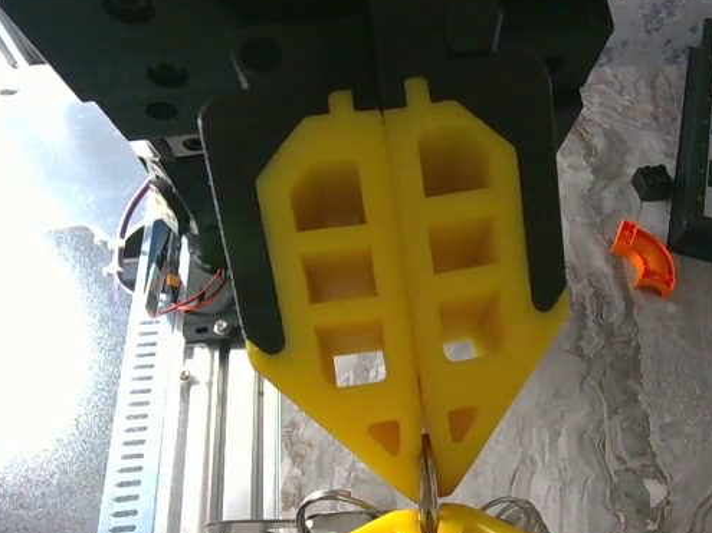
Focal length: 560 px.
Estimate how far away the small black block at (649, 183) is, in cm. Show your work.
Physical size ≈ 4.0 cm
Endpoints: (633, 186), (672, 181)
Size in pixels = sqrt((672 - 633)^2 + (186 - 181)^2) = 39 px
Distance = focal length * physical size / size in pixels = 560 * 4.0 / 39 = 57.4 cm
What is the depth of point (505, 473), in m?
0.442
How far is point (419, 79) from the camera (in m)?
0.082
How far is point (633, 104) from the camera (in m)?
0.675
